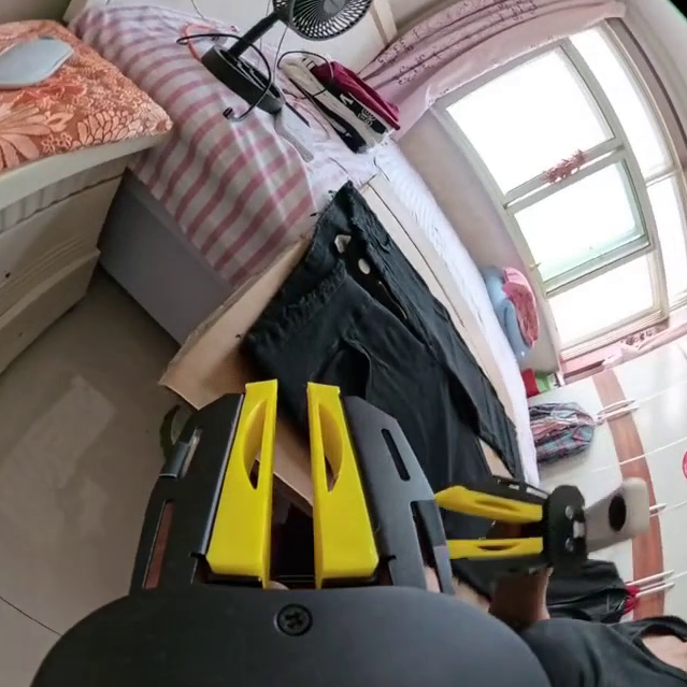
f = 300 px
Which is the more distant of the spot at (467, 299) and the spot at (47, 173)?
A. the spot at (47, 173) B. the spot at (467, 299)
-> B
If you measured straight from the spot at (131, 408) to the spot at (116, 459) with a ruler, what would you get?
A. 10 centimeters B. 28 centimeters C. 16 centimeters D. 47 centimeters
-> C
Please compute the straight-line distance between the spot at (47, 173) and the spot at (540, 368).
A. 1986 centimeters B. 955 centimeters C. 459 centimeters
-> C
